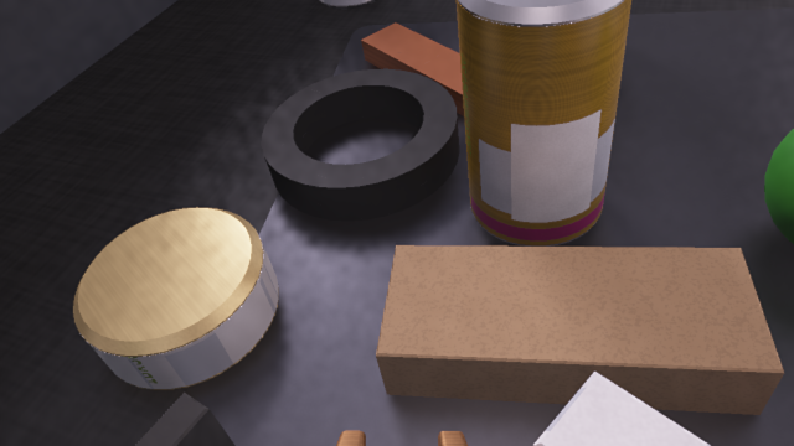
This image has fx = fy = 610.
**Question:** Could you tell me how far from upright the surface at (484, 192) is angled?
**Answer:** 0°

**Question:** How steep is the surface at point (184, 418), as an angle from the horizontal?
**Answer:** 0°

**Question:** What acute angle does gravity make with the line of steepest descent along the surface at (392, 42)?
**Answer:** 90°

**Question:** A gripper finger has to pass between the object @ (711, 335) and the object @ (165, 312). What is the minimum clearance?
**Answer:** 5.8 cm

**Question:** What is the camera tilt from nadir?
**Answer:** 46°

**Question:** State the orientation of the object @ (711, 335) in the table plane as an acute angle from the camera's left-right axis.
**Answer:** 8°

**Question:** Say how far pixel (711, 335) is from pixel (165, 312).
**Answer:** 20.9 cm

